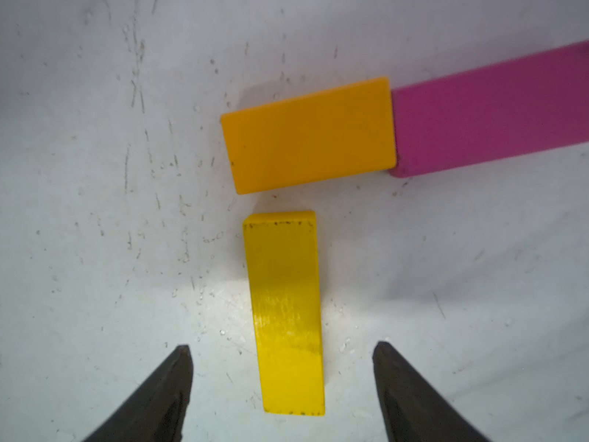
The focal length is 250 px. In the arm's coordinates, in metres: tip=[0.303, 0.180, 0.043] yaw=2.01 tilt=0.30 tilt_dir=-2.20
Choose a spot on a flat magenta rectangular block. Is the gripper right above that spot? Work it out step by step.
Flat magenta rectangular block: at (493, 109)
Spot straight below the gripper: (287, 332)
Error right in the image ≈ 0.067 m
Error up in the image ≈ 0.086 m
Image right, in the arm's axes = (cos(yaw), sin(yaw)) = (cos(2.01), sin(2.01)) = (-0.425, 0.905)
Image up, in the arm's axes = (-sin(yaw), cos(yaw)) = (-0.905, -0.425)
Move = error right × image right + error up × image up = 0.067 × (-0.425, 0.905) + 0.086 × (-0.905, -0.425) = (-0.106, 0.024) m
Target = tip + move = (0.303, 0.180) + (-0.106, 0.024) = (0.197, 0.204) m
Distance to move = √((-0.106)² + 0.024²) = 0.109 m
Lined up (within 0.02 m)? 0.109 ≥ 0.02, so no
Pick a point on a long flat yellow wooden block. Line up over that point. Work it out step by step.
Long flat yellow wooden block: at (285, 313)
Spot straight below the gripper: (287, 332)
Error right in the image ≈ -0.001 m
Error up in the image ≈ 0.009 m
Image right, in the arm's axes = (cos(yaw), sin(yaw)) = (cos(2.01), sin(2.01)) = (-0.425, 0.905)
Image up, in the arm's axes = (-sin(yaw), cos(yaw)) = (-0.905, -0.425)
Move = error right × image right + error up × image up = -0.001 × (-0.425, 0.905) + 0.009 × (-0.905, -0.425) = (-0.008, -0.005) m
Target = tip + move = (0.303, 0.180) + (-0.008, -0.005) = (0.295, 0.175) m
Distance to move = √((-0.008)² + (-0.005)²) = 0.009 m
Already lined up (within 0.02 m)? 0.009 < 0.02, so yes
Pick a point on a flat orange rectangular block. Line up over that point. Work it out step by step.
Flat orange rectangular block: at (309, 136)
Spot straight below the gripper: (287, 332)
Error right in the image ≈ 0.007 m
Error up in the image ≈ 0.078 m
Image right, in the arm's axes = (cos(yaw), sin(yaw)) = (cos(2.01), sin(2.01)) = (-0.425, 0.905)
Image up, in the arm's axes = (-sin(yaw), cos(yaw)) = (-0.905, -0.425)
Move = error right × image right + error up × image up = 0.007 × (-0.425, 0.905) + 0.078 × (-0.905, -0.425) = (-0.074, -0.027) m
Target = tip + move = (0.303, 0.180) + (-0.074, -0.027) = (0.229, 0.153) m
Distance to move = √((-0.074)² + (-0.027)²) = 0.079 m
Already lined up (within 0.02 m)? 0.079 ≥ 0.02, so no
